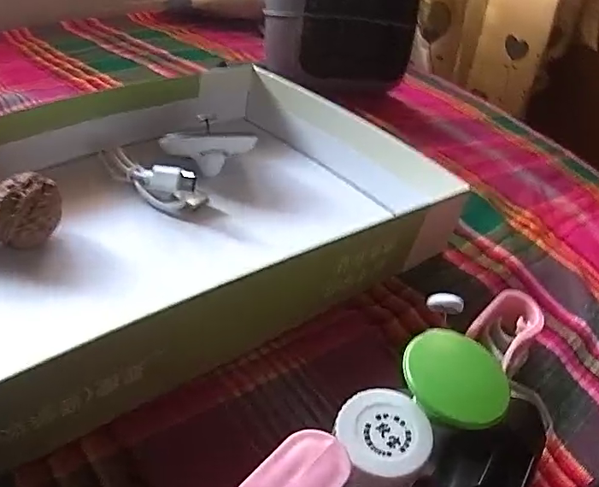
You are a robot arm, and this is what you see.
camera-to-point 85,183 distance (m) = 0.225
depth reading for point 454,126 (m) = 0.403
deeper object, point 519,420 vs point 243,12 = point 243,12
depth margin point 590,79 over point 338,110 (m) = 0.684
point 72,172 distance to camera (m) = 0.230
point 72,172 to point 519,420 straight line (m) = 0.211
